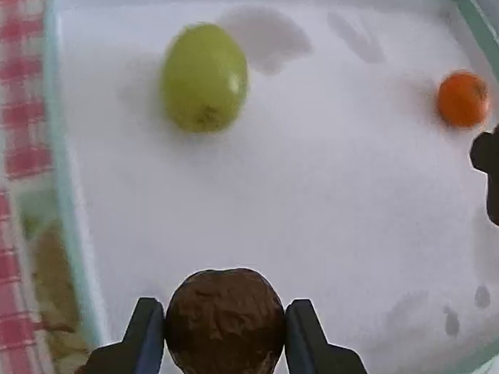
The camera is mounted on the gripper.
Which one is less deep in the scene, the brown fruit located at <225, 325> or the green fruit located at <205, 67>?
brown fruit
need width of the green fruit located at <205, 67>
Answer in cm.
3.7
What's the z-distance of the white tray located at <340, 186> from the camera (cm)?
21.1
